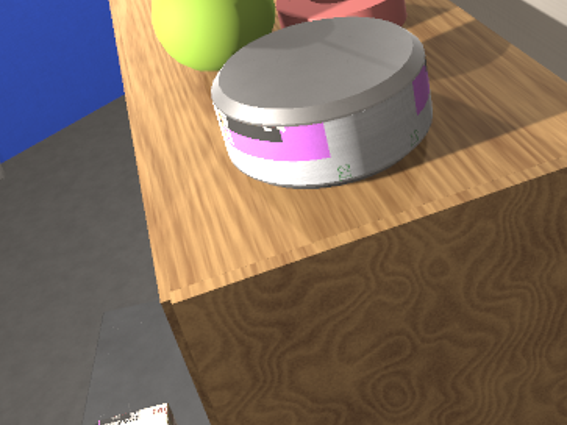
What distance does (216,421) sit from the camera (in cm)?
28.8

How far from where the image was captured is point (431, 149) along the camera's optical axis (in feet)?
0.947

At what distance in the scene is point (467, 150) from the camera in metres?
0.282

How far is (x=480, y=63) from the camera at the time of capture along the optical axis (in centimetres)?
33.5

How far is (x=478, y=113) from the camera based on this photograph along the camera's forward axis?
30.2cm

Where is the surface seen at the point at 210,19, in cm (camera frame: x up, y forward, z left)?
(8.9, 34.9, 3.4)

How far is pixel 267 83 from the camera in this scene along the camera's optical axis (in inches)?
11.20

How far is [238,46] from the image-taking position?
36.0 cm

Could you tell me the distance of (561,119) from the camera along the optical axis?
285 millimetres
